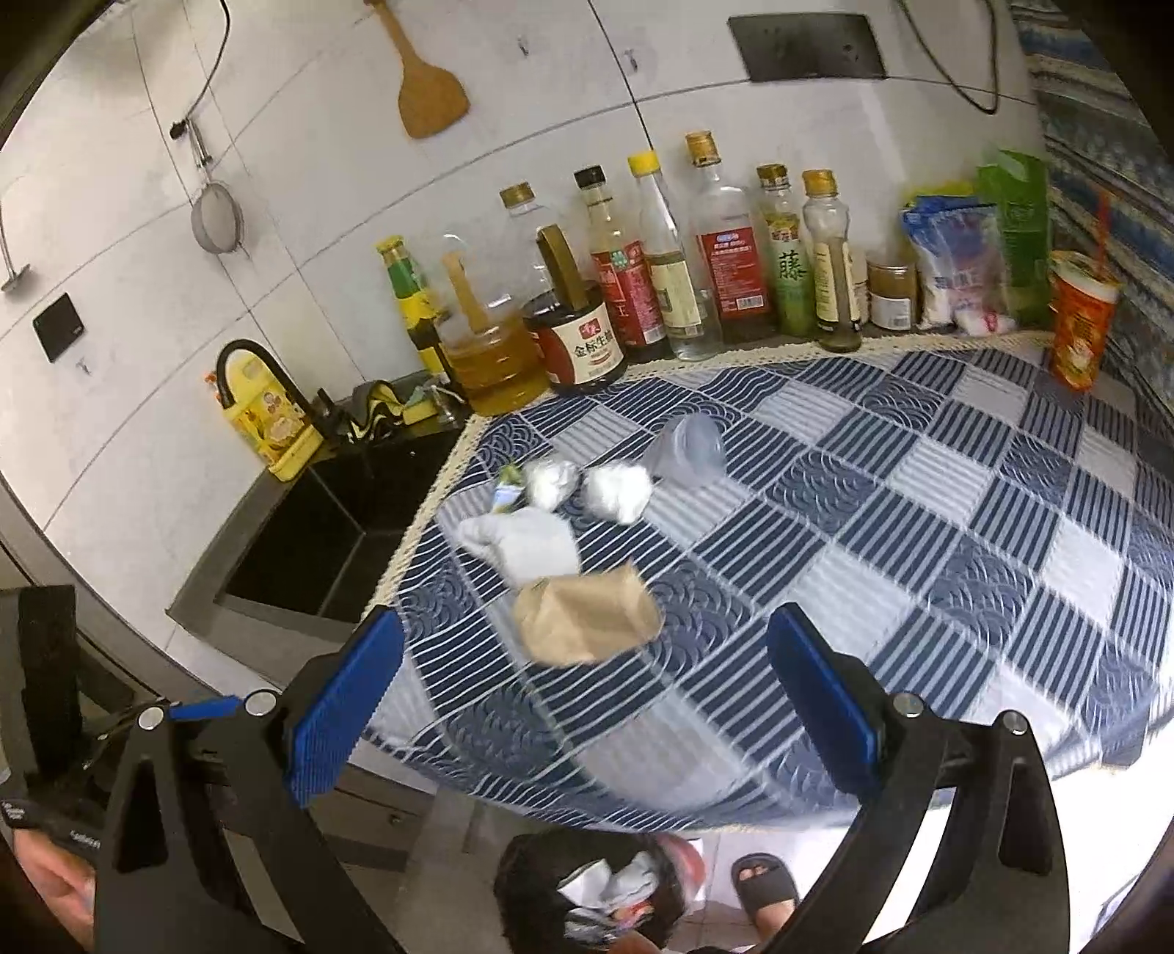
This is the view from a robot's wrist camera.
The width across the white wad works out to 2 inches.
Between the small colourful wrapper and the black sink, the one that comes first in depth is the small colourful wrapper.
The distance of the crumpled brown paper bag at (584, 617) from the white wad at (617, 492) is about 4 inches.
